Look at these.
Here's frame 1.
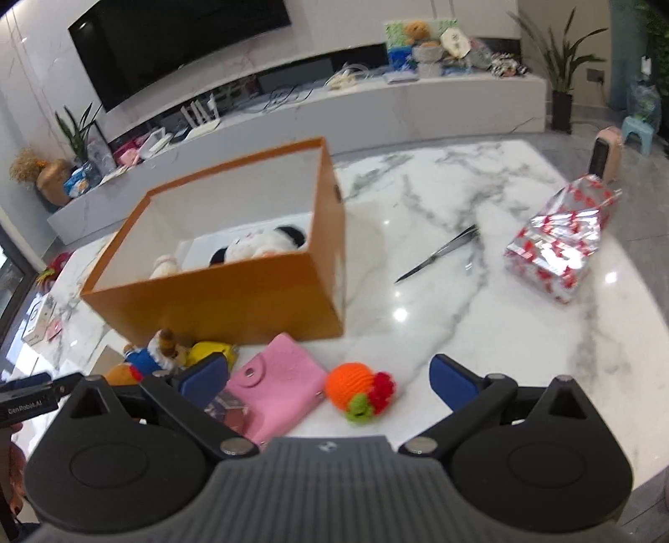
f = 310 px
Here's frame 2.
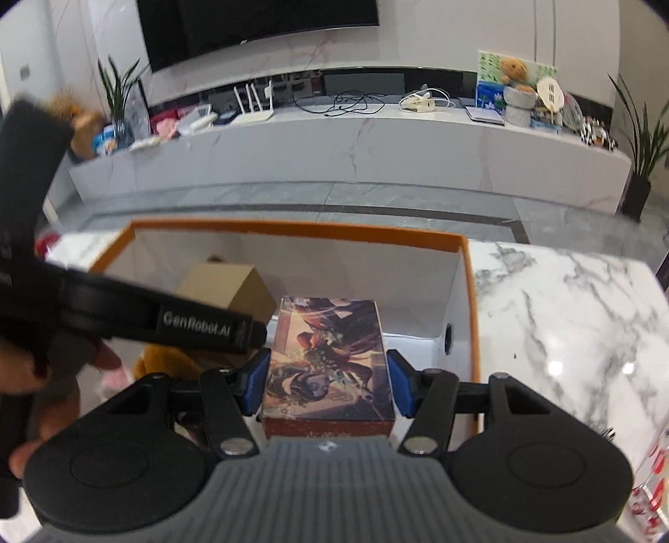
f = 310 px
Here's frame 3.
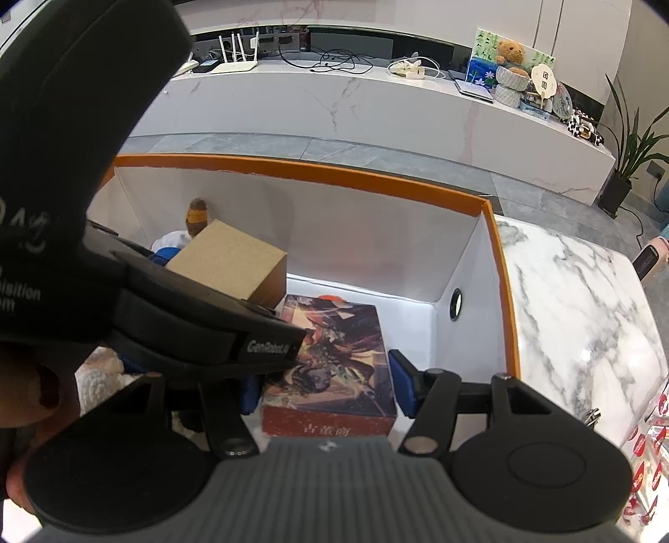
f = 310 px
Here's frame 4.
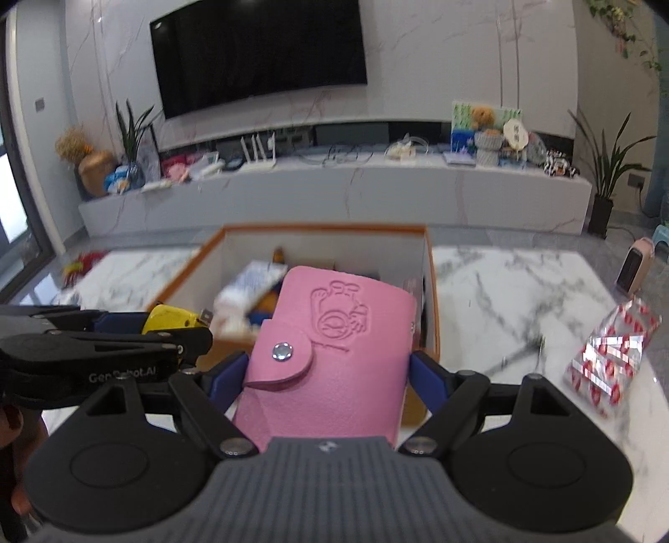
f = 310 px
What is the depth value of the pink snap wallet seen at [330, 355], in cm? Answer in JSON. {"estimate_cm": 11.8}
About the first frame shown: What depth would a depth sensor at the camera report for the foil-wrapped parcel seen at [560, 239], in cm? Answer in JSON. {"estimate_cm": 26.7}
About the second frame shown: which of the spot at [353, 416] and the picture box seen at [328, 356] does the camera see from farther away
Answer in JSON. {"estimate": "picture box seen at [328, 356]"}
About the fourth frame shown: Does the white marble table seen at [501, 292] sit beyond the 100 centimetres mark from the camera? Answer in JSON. {"estimate": false}
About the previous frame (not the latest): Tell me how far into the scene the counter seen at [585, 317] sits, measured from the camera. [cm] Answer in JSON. {"estimate_cm": 26.5}
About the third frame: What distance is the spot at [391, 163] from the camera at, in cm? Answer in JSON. {"estimate_cm": 120.6}
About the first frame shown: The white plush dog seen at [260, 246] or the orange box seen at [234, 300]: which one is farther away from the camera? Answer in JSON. {"estimate": "white plush dog"}
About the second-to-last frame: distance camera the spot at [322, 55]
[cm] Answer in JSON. {"estimate_cm": 116.5}
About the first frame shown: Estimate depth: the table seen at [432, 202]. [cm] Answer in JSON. {"estimate_cm": 41.8}
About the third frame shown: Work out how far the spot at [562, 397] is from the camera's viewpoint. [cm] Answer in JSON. {"estimate_cm": 21.8}
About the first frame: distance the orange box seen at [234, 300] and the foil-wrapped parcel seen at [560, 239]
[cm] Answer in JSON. {"estimate_cm": 34.1}
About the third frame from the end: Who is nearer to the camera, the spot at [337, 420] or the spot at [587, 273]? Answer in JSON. {"estimate": "spot at [337, 420]"}
